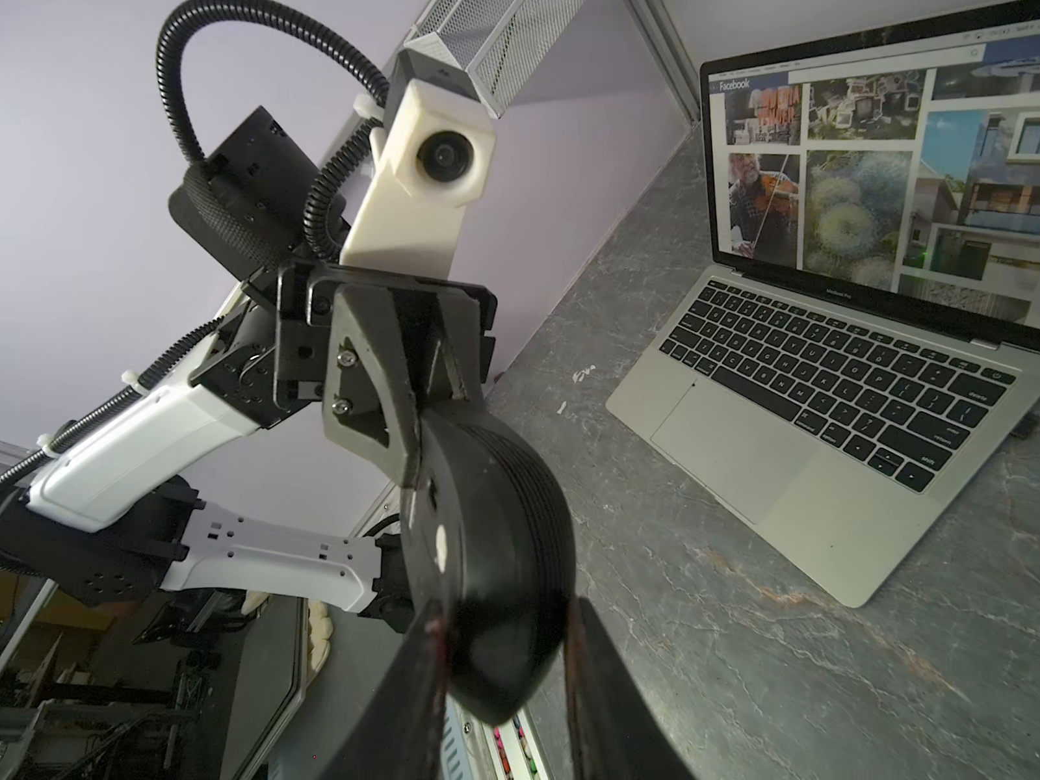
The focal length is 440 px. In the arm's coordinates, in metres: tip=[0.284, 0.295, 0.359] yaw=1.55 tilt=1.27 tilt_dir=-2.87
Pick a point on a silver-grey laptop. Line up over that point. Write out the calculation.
Silver-grey laptop: at (916, 182)
Going straight down, the gripper lands at: (504, 628)
Offset right in the picture ≈ 0.181 m
Offset up in the picture ≈ 0.280 m
Picture right, in the arm's axes = (cos(yaw), sin(yaw)) = (cos(1.55), sin(1.55)) = (0.021, 1.000)
Picture up, in the arm's axes = (-sin(yaw), cos(yaw)) = (-1.000, 0.021)
Move = offset right * picture right + offset up * picture up = 0.181 * (0.021, 1.000) + 0.280 * (-1.000, 0.021) = (-0.276, 0.187) m
Target = tip + move = (0.284, 0.295) + (-0.276, 0.187) = (0.008, 0.482) m
Length of the move = sqrt((-0.276)^2 + 0.187^2) = 0.333 m
Lined up before moving (within 0.02 m)? 0.333 >= 0.02, so no
